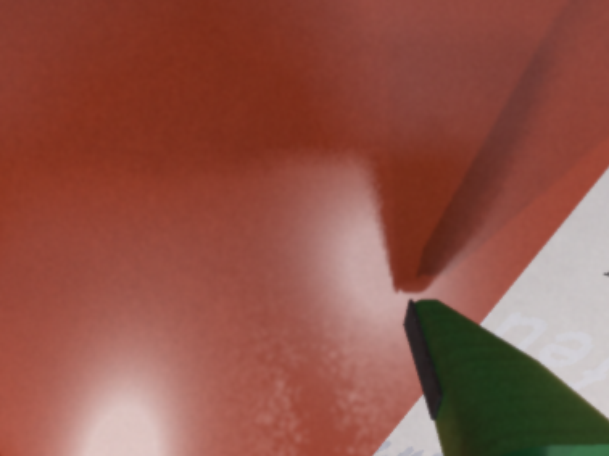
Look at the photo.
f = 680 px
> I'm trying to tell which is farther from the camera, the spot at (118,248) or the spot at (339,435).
spot at (339,435)
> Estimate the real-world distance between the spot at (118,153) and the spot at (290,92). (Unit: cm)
3.6
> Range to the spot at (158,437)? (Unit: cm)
19.1
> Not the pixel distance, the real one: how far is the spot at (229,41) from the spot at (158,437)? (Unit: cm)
12.2
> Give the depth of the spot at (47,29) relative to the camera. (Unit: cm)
11.5
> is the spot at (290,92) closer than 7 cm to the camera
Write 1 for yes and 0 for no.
0
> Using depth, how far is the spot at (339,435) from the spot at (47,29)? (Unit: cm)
13.7
